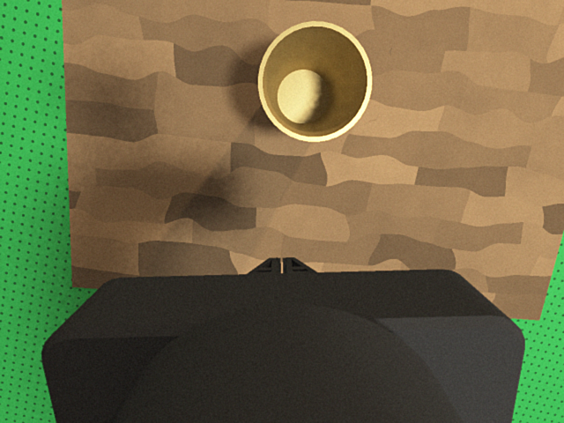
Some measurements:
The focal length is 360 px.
> Which side of the fingers is the cup seen at (315, 81) on, and how far over? In meters, please. Format: JSON Use signs: + is right.
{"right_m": 0.033}
> Which side of the fingers is the surface at (353, 91) on, and how far over? In meters, please. Format: JSON Use signs: + is right.
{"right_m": 0.056}
> Which side of the fingers is the surface at (182, 57) on, and how far over? In meters, please. Format: JSON Positive means right.
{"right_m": -0.090}
> Which side of the fingers is the surface at (376, 256) on, and how far over? In meters, please. Format: JSON Count right as positive.
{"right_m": 0.103}
> How far is the cup seen at (315, 81) in front of your fingers, counting only the gripper's forward direction? In meters, please. Format: JSON
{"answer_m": 0.207}
